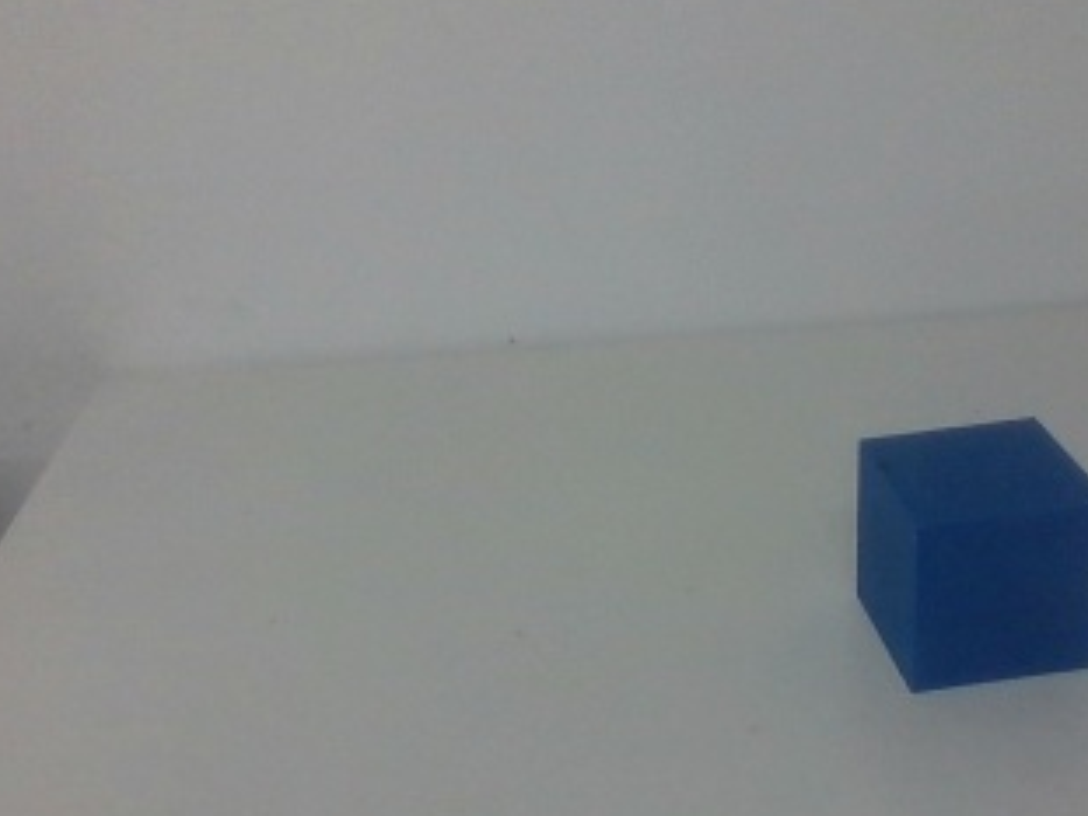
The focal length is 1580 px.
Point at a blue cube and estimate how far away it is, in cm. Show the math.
Location: (981, 523)
Edge pixels: (969, 429), (1001, 676)
Apparent size = sqrt((1001 - 969)^2 + (676 - 429)^2) = 249 px
Actual size ≈ 6.6 cm
Distance = focal length * actual size / apparent size = 1580 * 6.6 / 249 = 41.9 cm
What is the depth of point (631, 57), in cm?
58.4
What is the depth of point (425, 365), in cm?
64.2
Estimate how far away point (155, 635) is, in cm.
47.2
